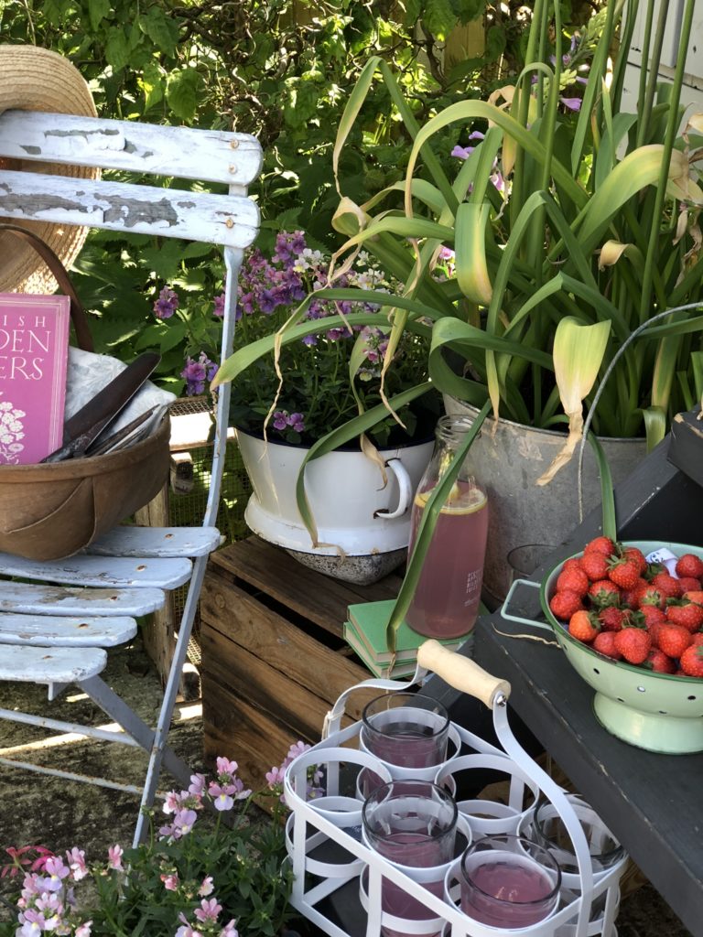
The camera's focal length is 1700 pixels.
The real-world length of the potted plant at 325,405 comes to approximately 0.4 metres.
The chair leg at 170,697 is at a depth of 2.2 metres.
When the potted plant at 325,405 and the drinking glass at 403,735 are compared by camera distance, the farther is the potted plant.
